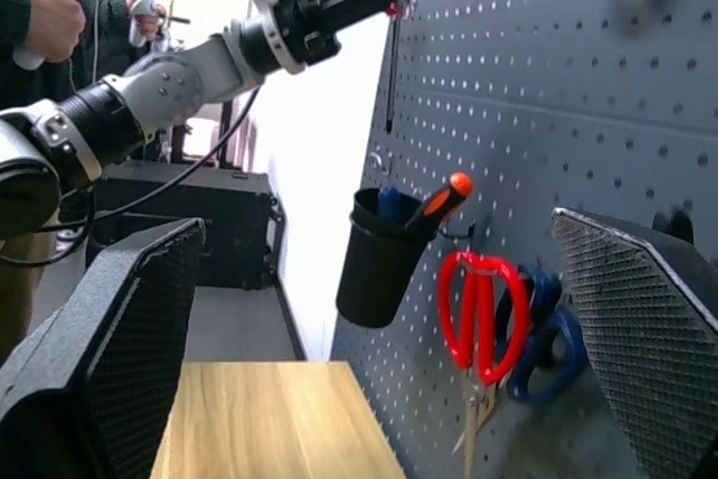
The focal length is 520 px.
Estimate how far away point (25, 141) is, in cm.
36.6
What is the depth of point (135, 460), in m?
0.071
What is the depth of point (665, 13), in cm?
29.0
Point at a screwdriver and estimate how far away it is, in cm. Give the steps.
Location: (445, 201)
Edge pixels: (417, 227), (467, 177)
Span in the image = sqrt((467 - 417)^2 + (227 - 177)^2) = 71 px
Real span ≈ 5.9 cm
Distance from the camera = focal length * real span / span in the image = 520 * 5.9 / 71 = 43.2 cm
